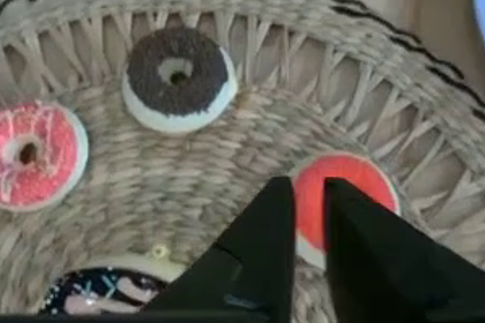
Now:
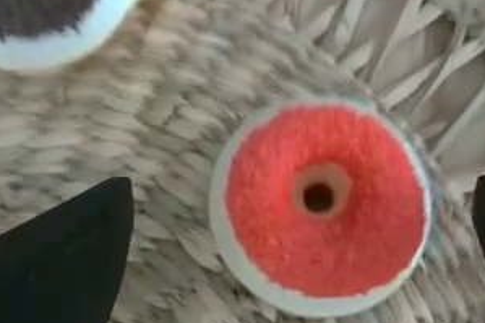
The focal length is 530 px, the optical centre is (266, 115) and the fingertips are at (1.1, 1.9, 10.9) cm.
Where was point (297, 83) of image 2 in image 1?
[325, 143]
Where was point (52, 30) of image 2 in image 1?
[194, 111]
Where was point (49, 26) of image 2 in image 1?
[193, 109]
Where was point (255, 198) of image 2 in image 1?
[306, 205]
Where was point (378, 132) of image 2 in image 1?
[372, 171]
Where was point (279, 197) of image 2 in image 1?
[319, 205]
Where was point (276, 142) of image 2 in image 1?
[317, 175]
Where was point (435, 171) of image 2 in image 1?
[404, 196]
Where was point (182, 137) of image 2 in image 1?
[258, 173]
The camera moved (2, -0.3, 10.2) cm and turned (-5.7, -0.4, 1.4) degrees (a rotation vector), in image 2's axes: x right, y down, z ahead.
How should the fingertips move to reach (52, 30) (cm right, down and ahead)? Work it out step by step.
In image 1: (194, 111)
Lens distortion: small
Without the rotation = (194, 111) rotated by (5.7, 0.4, -1.4) degrees = (197, 60)
Shift in x = 197 - 52 = 145 px
Pixels from centre = 197 - 266 = -69 px
Depth = (focal length × move right - pixels from centre × move ahead) / shift = (530 × 2 - (-69) × 10.2) / 145 = (1060 - (-703.8)) / 145 = 1763.8 / 145 = 12.2 cm
Right of the camera = (x - centre x) × depth / focal length = (52 - 266) × 12.2 / 530 = -4.9 cm
Down from the camera = (y - centre y) × depth / focal length = (30 - 115) × 12.2 / 530 = -2.0 cm
Offset = (right, down, depth) - fingertips = (-4.9, -2.0, 12.2) - (1.1, 1.9, 10.9) = (-6.0, -3.9, 1.3) cm
Is that point where the fingertips would close? no
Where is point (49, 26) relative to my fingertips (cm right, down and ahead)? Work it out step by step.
In image 1: (193, 109)
Lens distortion: small
Without the rotation = (193, 109) rotated by (5.7, 0.4, -1.4) degrees = (196, 58)
Shift in x = 196 - 49 = 147 px
Pixels from centre = 196 - 266 = -70 px
Depth = (focal length × move right - pixels from centre × move ahead) / shift = (530 × 2 - (-70) × 10.2) / 147 = (1060 - (-714)) / 147 = 1774 / 147 = 12.1 cm
Right of the camera = (x - centre x) × depth / focal length = (49 - 266) × 12.1 / 530 = -5.0 cm
Down from the camera = (y - centre y) × depth / focal length = (26 - 115) × 12.1 / 530 = -2.0 cm
Offset = (right, down, depth) - fingertips = (-5.0, -2.0, 12.1) - (1.1, 1.9, 10.9) = (-6.1, -3.9, 1.2) cm
Is that point where the fingertips would close? no
